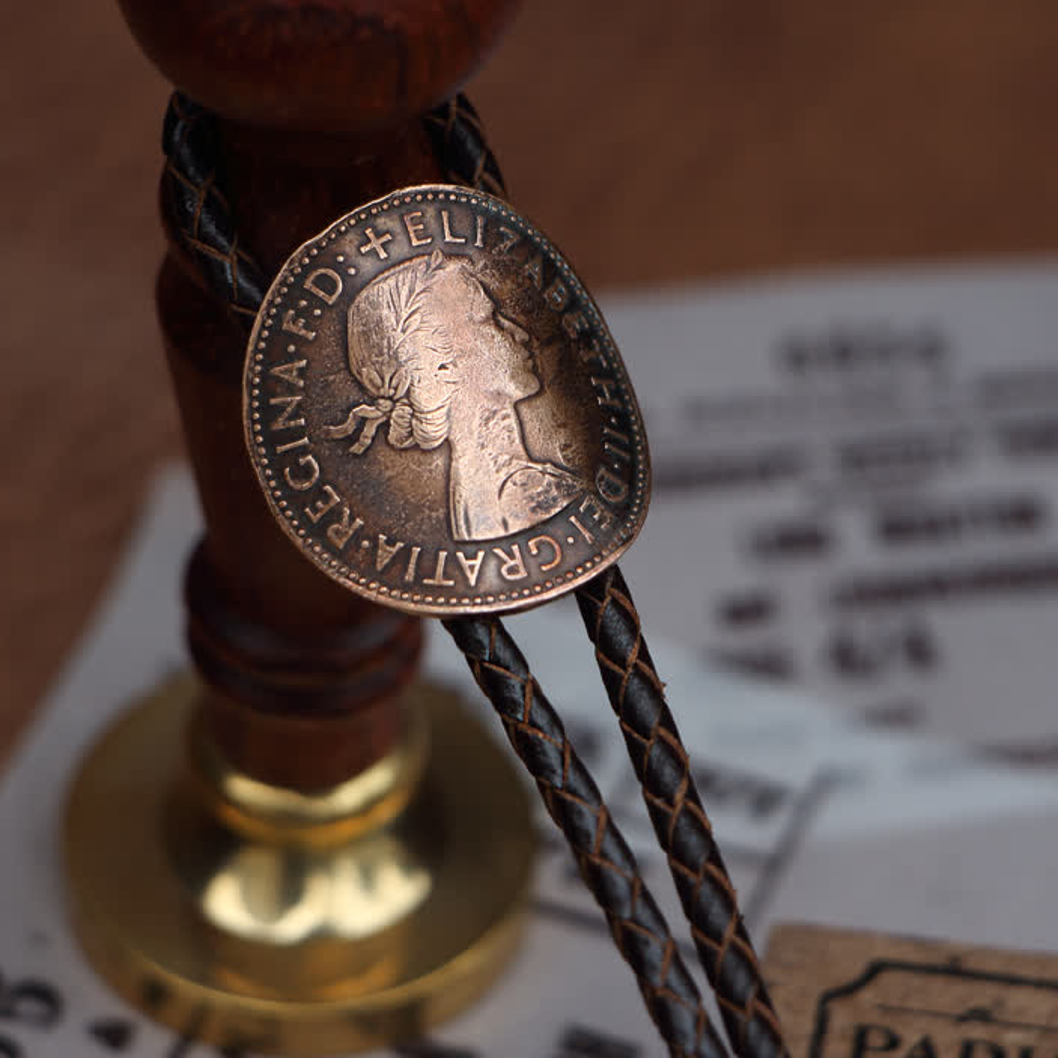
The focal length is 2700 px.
Input: How far is the coin beaded rim at pixel (339, 565) to pixel (980, 793)? No need to be exact.
Output: 7 cm
Input: Which one is more in the foreground, pixel (980, 793) or the coin beaded rim?
Output: the coin beaded rim
Input: Need to know the nearer one: pixel (572, 464) or pixel (104, 857).
Output: pixel (572, 464)
Input: How long would a straight line from pixel (355, 170) to pixel (572, 464) be? No need to be exact.
Output: 2 cm
Input: Estimate how far from the lens the queen portrait relief is. No need to be exact.
Output: 16 cm
Input: For this image, determine the depth of pixel (355, 170). No need to be exact.
Output: 16 cm
